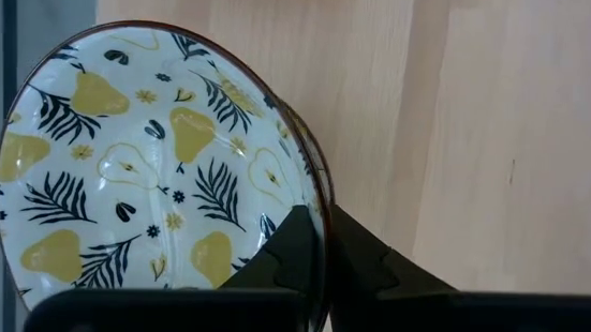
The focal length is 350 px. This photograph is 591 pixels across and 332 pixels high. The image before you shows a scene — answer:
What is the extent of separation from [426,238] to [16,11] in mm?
1823

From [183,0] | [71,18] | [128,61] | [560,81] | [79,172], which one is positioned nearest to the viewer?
[128,61]

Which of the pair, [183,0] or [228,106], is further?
[183,0]

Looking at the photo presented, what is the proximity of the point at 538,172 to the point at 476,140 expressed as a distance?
5.9 centimetres

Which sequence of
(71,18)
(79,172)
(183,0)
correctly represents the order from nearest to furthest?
(79,172) < (183,0) < (71,18)

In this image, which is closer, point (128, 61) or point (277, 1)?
point (128, 61)

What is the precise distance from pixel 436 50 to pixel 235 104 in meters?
0.257

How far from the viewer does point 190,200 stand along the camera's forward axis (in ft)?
0.489

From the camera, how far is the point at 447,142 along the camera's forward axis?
32.3 centimetres

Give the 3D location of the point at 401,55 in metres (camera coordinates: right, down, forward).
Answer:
(0.098, -0.103, 0.324)

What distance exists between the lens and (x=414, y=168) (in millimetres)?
330

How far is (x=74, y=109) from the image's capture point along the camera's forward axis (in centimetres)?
14.2

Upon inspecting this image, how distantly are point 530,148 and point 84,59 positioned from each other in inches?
13.47

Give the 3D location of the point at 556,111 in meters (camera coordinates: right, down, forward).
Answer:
(0.226, -0.047, 0.305)

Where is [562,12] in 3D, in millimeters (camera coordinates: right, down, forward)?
(227, -131, 298)

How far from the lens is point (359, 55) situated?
13.01 inches

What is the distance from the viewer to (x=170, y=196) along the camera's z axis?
0.152 metres

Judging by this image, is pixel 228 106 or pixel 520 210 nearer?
pixel 228 106

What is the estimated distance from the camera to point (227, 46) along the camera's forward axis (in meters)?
0.353

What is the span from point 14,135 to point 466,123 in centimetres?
32.6

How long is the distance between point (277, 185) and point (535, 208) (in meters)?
0.290

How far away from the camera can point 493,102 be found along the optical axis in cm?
31.3

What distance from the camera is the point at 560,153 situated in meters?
0.307
